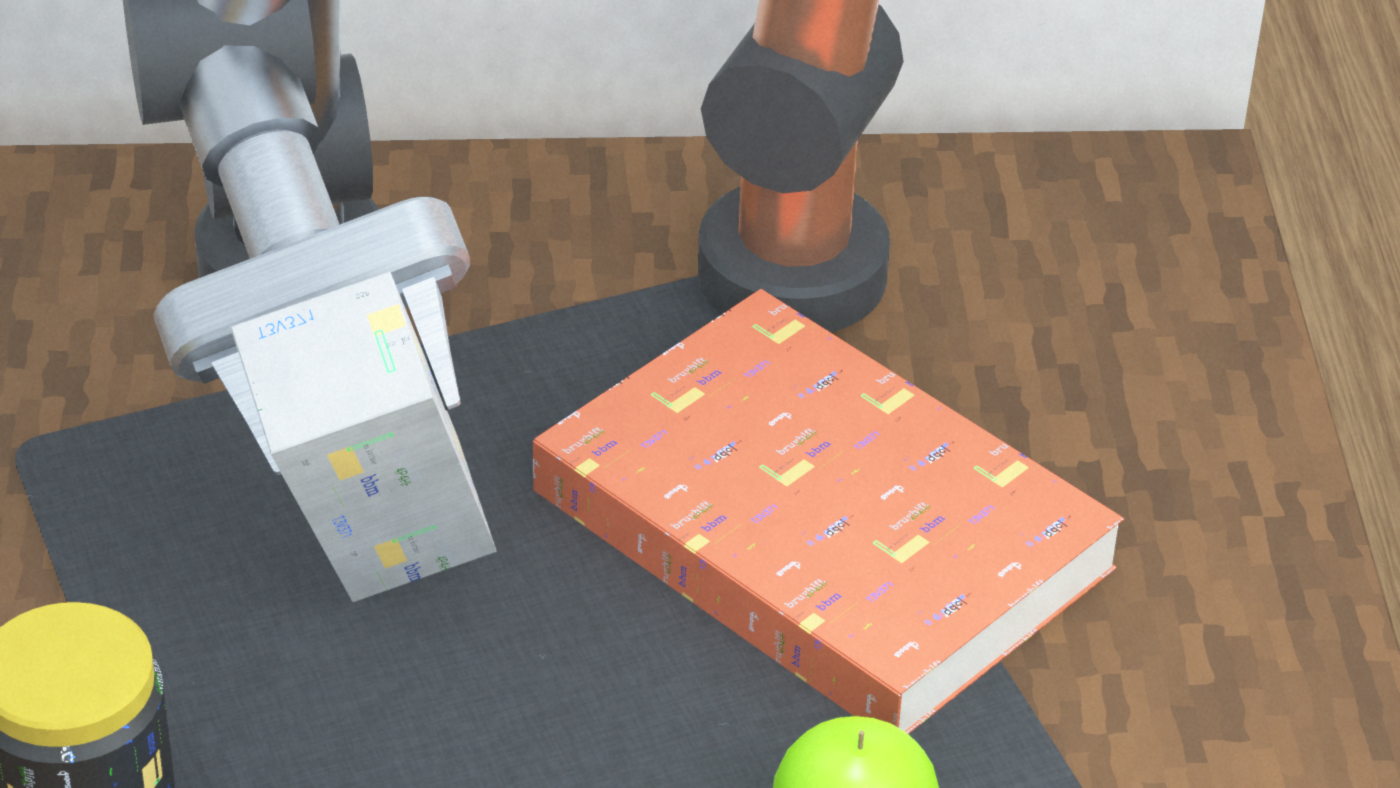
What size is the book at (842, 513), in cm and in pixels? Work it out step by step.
Actual span: about 25.0 cm
Edge pixels: (638, 370), (1023, 641)
Span in the image = sqrt((1023 - 638)^2 + (641 - 370)^2) = 471 px
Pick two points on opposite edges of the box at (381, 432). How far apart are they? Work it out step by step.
Actual span: about 7.7 cm
Edge pixels: (279, 468), (445, 410)
Span in the image = sqrt((445 - 279)^2 + (468 - 410)^2) = 176 px
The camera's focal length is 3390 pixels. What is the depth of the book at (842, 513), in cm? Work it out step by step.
Distance = focal length * actual span / span in the image = 3390 * 25.0 / 471 = 179.9 cm
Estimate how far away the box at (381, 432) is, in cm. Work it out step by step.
Distance = focal length * actual span / span in the image = 3390 * 7.7 / 176 = 148.3 cm
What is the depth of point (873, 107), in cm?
177.0
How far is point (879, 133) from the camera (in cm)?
203.9
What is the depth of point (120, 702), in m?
1.48
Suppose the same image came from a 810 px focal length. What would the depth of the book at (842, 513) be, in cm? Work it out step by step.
Distance = focal length * actual span / span in the image = 810 * 25.0 / 471 = 43.0 cm
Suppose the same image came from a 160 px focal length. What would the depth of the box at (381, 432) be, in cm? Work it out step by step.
Distance = focal length * actual span / span in the image = 160 * 7.7 / 176 = 7.0 cm
